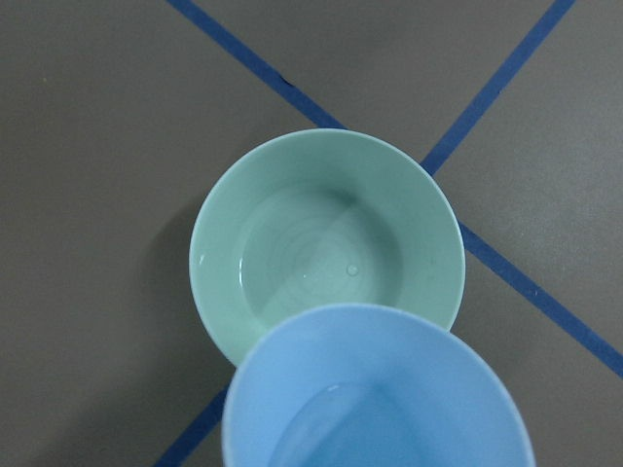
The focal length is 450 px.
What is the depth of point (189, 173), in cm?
24.7
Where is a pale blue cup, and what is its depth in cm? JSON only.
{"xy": [348, 384], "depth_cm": 15.5}
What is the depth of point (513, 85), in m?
0.263
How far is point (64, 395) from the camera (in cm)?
22.5
